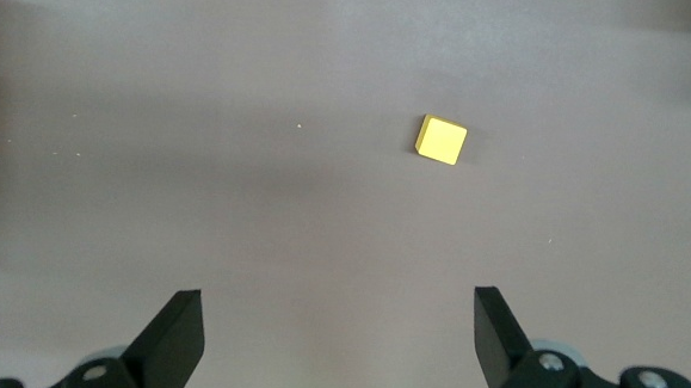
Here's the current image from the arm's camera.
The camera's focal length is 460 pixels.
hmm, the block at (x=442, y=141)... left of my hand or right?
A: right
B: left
A: right
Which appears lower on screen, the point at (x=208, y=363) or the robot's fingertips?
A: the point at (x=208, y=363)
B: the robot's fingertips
A: the point at (x=208, y=363)
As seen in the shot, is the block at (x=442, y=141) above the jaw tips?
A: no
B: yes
B: yes
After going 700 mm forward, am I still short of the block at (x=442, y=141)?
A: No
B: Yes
A: No
